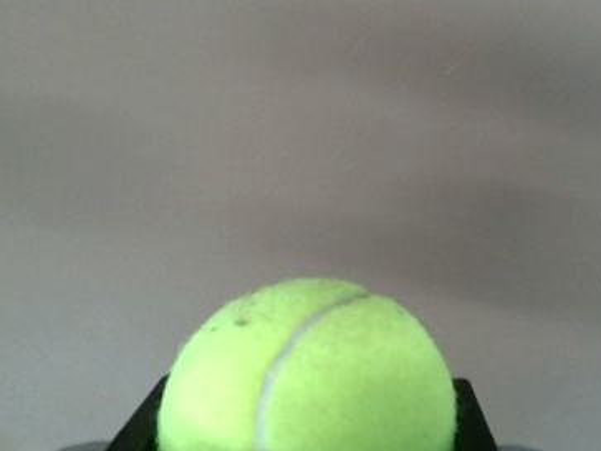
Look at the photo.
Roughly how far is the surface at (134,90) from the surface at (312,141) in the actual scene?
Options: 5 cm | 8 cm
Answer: 8 cm
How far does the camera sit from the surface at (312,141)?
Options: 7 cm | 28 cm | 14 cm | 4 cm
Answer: 28 cm
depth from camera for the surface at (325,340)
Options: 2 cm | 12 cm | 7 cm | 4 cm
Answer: 12 cm
